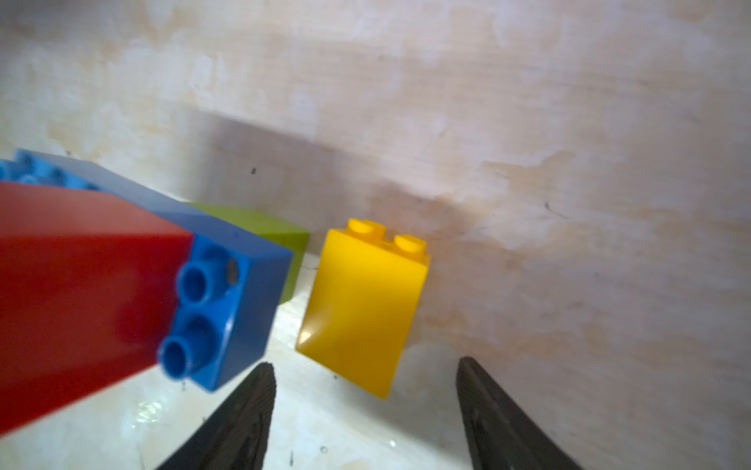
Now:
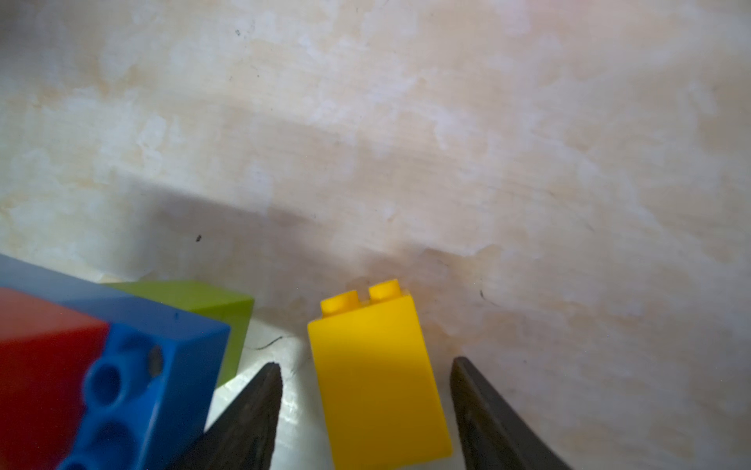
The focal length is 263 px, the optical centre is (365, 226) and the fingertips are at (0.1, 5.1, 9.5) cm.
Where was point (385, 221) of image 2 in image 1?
[436, 137]
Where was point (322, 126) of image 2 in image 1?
[364, 40]
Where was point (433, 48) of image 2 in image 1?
out of view
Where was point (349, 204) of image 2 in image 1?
[397, 122]
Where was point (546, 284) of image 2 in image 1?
[628, 191]
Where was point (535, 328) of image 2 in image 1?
[611, 238]
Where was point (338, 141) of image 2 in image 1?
[383, 54]
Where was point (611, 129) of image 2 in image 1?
out of view
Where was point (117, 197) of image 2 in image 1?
[179, 139]
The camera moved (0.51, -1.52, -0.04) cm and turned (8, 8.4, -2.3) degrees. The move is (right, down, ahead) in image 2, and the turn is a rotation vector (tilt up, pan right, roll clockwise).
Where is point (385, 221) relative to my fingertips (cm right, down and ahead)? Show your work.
Match in image 1: (436, 137)
Lens distortion: small, but non-square pixels can throw off triangulation
Estimated depth ≈ 11.1 cm
Right of the camera = (x - centre x) × depth / focal length = (385 - 365) × 11.1 / 263 = 0.8 cm
Down from the camera = (y - centre y) × depth / focal length = (221 - 226) × 11.1 / 263 = -0.2 cm
From the fingertips = (right, down, depth) - fingertips = (0.8, -0.2, 11.1) - (0.1, 5.1, 9.5) = (0.7, -5.3, 1.6) cm
Between the fingers? no
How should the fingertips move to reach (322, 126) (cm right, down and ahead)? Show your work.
Match in image 1: (364, 40)
Lens distortion: small, but non-square pixels can throw off triangulation
Estimated depth ≈ 12.2 cm
Right of the camera ≈ -2.0 cm
Down from the camera ≈ -4.3 cm
From the fingertips = (right, down, depth) - fingertips = (-2.0, -4.3, 12.2) - (0.1, 5.1, 9.5) = (-2.1, -9.4, 2.7) cm
Between the fingers? no
